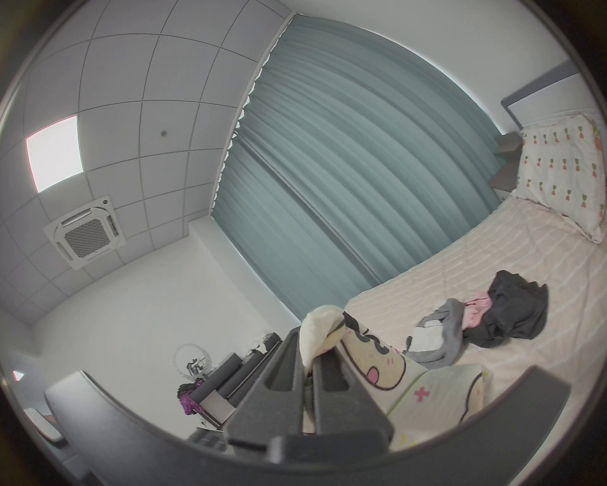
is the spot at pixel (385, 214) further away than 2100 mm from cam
no
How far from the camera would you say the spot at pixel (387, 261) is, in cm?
About 144.9 cm.
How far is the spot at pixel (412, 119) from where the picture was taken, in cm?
89.7 cm from the camera.
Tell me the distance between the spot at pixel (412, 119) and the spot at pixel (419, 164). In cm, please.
About 35.5 cm apart.
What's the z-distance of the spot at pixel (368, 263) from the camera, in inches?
The camera is 61.5 in from the spot at pixel (368, 263).
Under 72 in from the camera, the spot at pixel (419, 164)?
yes
